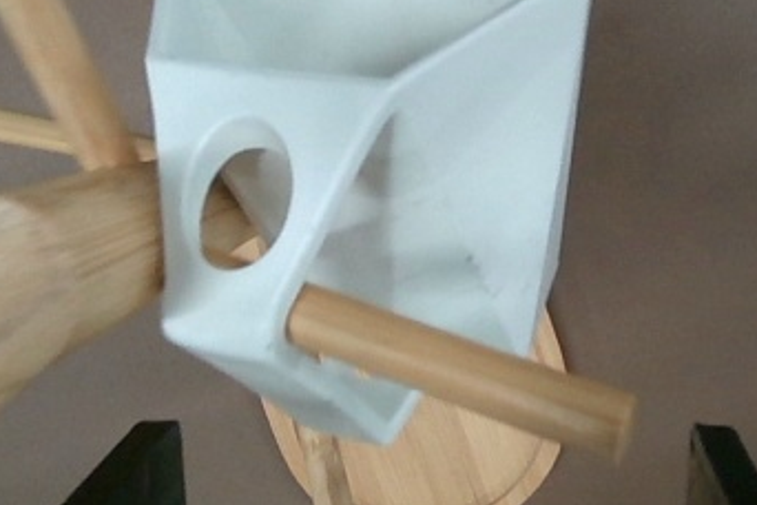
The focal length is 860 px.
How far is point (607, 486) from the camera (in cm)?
40.6
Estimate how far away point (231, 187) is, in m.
0.154
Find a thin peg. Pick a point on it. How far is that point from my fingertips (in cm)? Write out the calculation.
Where the fingertips would meet: pixel (435, 475), depth: about 16.4 cm
Thin peg: pixel (441, 366), depth: about 12.3 cm
Ahead = object depth - fingertip depth = 12.3 - 16.4 = -4.1 cm
Right of the fingertips: about 0.3 cm
Down from the fingertips: about -3.1 cm
Distance = sqrt(ahead^2 + right^2 + down^2) = sqrt((-4.1)^2 + 0.3^2 + (-3.1)^2) = 5.1 cm
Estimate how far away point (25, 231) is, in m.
0.110
